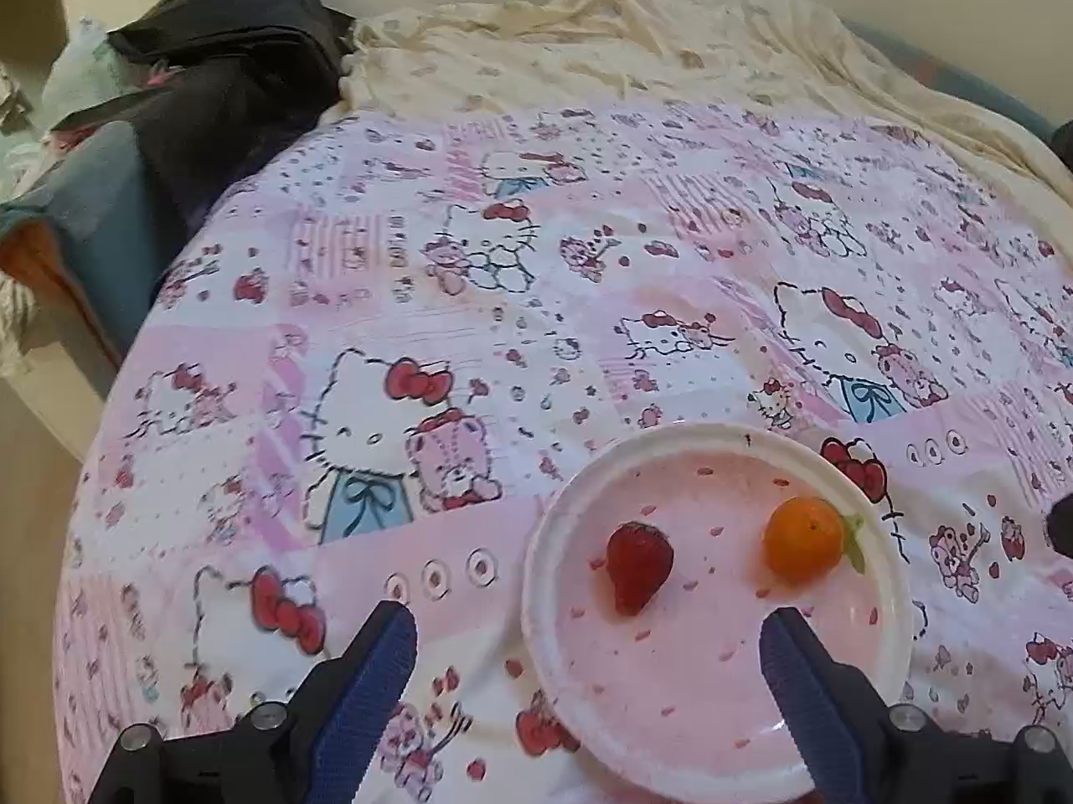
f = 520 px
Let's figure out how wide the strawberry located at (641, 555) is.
3.0 centimeters
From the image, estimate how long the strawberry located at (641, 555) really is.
4.2 centimeters
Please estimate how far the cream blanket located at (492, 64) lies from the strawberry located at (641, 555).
100.9 centimeters
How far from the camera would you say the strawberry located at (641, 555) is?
23.6 centimeters
